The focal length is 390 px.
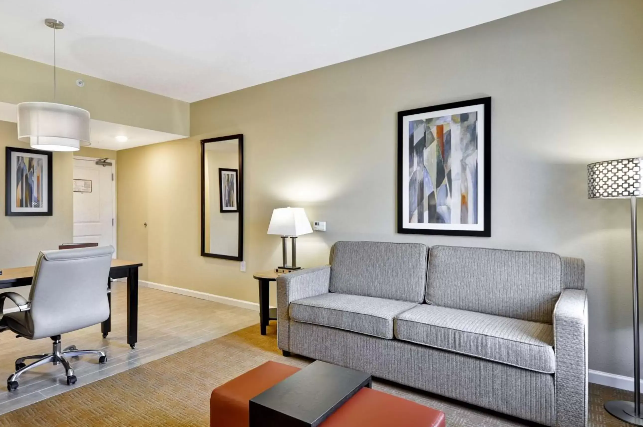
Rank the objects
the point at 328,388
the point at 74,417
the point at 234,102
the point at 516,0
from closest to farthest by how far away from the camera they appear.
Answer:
1. the point at 328,388
2. the point at 74,417
3. the point at 516,0
4. the point at 234,102

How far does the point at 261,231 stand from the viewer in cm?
434

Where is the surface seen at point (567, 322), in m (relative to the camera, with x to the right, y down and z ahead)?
(1.19, 0.53, 1.92)

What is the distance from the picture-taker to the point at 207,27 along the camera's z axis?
2.94 meters

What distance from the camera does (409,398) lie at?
2.39m

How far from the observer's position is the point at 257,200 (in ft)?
14.3

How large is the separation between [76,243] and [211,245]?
1.69 metres

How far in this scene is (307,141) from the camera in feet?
13.0

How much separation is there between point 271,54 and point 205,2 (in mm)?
943

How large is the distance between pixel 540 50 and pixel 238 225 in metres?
3.31

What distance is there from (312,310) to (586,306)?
166 centimetres

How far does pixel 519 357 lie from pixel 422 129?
1.87 m

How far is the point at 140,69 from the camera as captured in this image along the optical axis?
3.79m

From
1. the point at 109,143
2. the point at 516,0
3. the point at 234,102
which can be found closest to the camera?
the point at 516,0

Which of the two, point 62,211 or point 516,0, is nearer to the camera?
point 516,0

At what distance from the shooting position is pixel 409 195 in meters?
3.29

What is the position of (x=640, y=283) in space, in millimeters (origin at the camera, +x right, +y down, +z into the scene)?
(1969, 433, 2446)

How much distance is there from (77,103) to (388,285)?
3.53 meters

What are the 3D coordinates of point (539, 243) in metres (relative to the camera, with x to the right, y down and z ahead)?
(1.52, 0.21, 2.76)

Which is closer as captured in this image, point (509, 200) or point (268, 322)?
point (509, 200)

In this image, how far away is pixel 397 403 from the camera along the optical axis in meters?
1.52

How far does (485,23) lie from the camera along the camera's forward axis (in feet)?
9.63

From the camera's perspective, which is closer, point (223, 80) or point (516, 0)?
point (516, 0)
